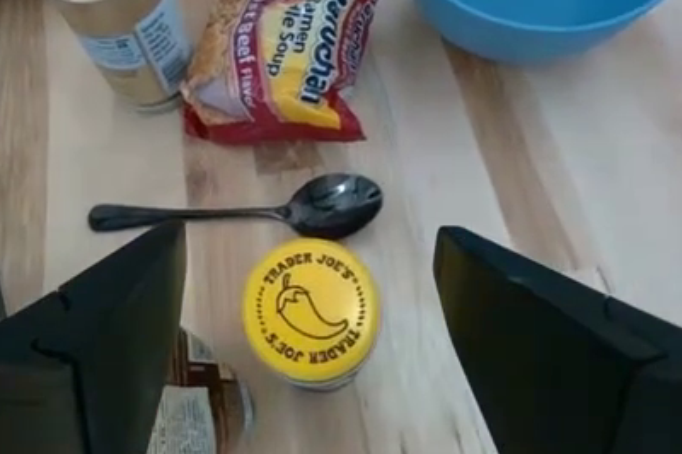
If you cropped rows off the bottom of the photo one at a time, which of the beef flavor ramen packet at (278, 57) or the yellow lid would disappear first?
Answer: the yellow lid
A list sorted from nearest to farthest from the camera puts the yellow lid before the beef flavor ramen packet at (278, 57). Is that order wrong or correct?
Answer: correct
Suppose you skip the beef flavor ramen packet at (278, 57) except when it is farther from the camera than the yellow lid. Do you skip the beef flavor ramen packet at (278, 57)?
Answer: no
